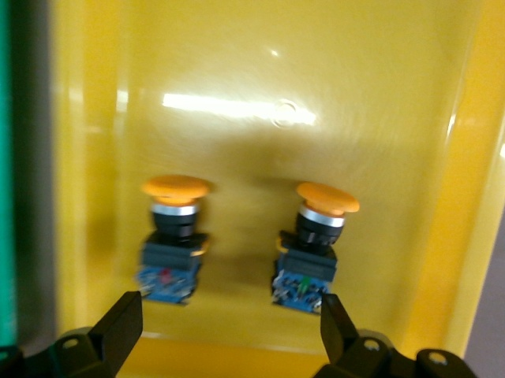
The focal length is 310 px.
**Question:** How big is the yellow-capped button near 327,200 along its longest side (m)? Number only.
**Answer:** 0.038

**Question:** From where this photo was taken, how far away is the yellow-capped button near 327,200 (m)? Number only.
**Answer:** 0.182

